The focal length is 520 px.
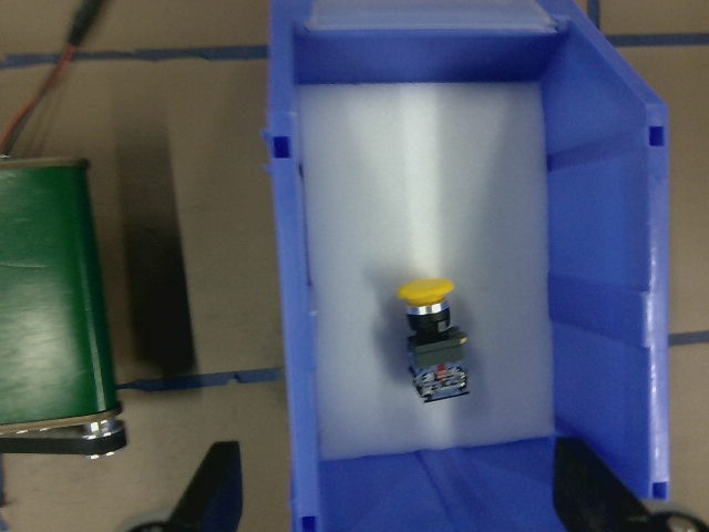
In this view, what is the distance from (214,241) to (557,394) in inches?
10.84

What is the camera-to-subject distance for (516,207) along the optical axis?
0.369m

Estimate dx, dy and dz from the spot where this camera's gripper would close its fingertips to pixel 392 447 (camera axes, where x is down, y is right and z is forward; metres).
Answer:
(0.073, 0.014, 0.213)

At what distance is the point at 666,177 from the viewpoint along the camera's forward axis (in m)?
0.266

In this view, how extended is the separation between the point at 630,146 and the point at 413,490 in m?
0.246

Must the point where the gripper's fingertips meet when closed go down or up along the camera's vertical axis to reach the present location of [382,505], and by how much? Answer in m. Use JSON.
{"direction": "down", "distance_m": 0.094}

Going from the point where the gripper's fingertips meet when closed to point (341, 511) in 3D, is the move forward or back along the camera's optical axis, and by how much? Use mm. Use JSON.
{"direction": "forward", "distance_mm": 161}

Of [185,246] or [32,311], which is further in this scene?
[185,246]

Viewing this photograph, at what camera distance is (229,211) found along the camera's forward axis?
0.383m

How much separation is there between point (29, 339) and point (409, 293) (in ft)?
0.768

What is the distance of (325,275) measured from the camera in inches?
14.15

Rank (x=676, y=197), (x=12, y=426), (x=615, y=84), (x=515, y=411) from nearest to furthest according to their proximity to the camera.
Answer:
1. (x=615, y=84)
2. (x=12, y=426)
3. (x=515, y=411)
4. (x=676, y=197)

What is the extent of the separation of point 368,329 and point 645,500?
0.192 m

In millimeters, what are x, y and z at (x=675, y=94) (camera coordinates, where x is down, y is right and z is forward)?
(-136, 253, 408)

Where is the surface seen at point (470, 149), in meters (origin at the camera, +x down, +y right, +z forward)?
(-0.083, 0.080, 0.364)

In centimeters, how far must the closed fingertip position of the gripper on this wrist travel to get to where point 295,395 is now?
10.2

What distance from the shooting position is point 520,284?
0.372m

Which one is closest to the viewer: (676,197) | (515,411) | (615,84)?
(615,84)

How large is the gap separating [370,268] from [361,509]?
156 millimetres

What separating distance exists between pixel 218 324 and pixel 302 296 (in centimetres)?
15.9

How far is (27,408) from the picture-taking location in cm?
30.8

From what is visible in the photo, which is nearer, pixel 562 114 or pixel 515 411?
pixel 562 114

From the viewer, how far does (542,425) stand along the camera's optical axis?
1.250 ft

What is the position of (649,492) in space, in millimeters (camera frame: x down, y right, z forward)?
(126, 162, 284)

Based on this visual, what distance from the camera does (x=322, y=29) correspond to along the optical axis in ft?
1.021

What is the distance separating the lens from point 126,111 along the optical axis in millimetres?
371
